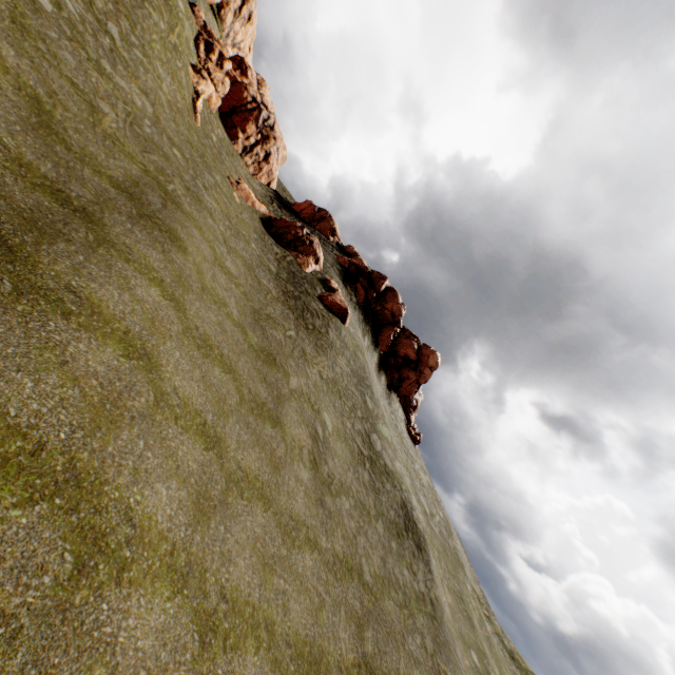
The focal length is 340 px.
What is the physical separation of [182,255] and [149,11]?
19027 mm

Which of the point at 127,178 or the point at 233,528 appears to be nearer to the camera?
the point at 233,528

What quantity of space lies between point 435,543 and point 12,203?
31641 millimetres

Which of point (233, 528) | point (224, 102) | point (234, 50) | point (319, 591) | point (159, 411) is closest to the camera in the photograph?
point (159, 411)

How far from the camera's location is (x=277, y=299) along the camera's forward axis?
813 inches

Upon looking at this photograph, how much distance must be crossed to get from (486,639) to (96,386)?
1356 inches

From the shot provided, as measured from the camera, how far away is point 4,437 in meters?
4.39

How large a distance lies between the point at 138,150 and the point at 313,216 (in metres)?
28.9

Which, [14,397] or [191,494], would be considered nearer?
[14,397]

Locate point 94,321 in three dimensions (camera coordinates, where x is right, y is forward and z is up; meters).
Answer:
(-4.74, 6.59, 0.32)

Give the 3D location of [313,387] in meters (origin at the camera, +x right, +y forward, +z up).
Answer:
(-1.29, 18.33, -2.72)

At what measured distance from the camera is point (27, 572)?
4031 millimetres

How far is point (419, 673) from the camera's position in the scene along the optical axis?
44.8ft

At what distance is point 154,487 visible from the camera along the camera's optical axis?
6262 millimetres

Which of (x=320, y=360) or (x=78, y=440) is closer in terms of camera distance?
(x=78, y=440)

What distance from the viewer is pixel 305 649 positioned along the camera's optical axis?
29.7ft

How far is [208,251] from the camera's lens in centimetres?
1474

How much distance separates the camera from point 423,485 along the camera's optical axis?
3397 cm

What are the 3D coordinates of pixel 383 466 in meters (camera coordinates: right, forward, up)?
(2.91, 21.39, -8.19)

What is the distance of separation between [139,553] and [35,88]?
42.1 feet

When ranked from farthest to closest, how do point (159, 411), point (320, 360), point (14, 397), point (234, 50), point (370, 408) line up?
point (234, 50)
point (370, 408)
point (320, 360)
point (159, 411)
point (14, 397)

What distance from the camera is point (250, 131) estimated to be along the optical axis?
114 ft

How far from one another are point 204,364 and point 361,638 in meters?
10.9
